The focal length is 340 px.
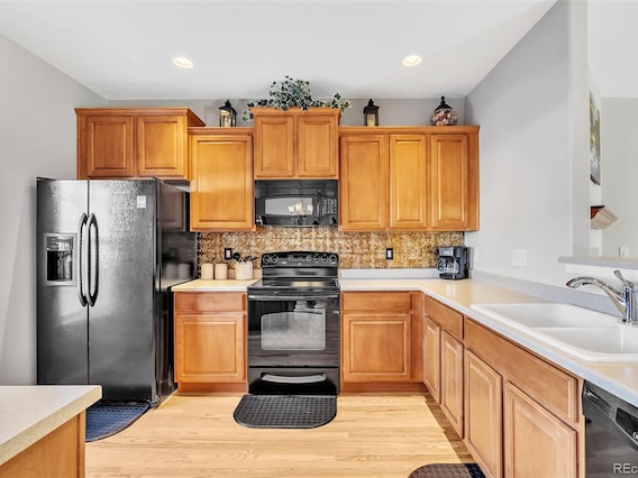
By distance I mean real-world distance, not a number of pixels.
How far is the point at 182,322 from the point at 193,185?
1.19 meters

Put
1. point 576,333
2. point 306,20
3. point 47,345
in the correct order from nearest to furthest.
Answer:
point 576,333
point 306,20
point 47,345

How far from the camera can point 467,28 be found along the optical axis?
215 centimetres

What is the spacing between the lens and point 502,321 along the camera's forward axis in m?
1.49

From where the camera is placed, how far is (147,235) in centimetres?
256

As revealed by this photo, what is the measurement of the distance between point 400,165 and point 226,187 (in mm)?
1559

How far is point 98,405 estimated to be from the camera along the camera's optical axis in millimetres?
2604

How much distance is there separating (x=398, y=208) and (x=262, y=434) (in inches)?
80.3

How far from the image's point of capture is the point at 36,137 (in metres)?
2.56

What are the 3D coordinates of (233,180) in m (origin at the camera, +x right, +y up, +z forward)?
(-0.76, 0.52, 3.04)

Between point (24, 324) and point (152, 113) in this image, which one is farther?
point (152, 113)

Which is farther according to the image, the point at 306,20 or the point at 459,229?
the point at 459,229

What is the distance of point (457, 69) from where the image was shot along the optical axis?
106 inches

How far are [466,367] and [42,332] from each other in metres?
2.92

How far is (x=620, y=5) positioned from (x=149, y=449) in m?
3.80

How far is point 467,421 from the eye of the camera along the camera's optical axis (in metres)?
1.85

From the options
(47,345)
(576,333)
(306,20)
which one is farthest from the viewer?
(47,345)

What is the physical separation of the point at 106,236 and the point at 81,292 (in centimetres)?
44

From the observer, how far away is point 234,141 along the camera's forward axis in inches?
120

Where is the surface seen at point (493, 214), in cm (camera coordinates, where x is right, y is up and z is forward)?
(141, 20, 271)

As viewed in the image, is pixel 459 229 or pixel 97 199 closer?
pixel 97 199

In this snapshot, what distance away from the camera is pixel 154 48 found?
2431mm

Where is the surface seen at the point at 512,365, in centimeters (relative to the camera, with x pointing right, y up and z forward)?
(81, -53, 140)
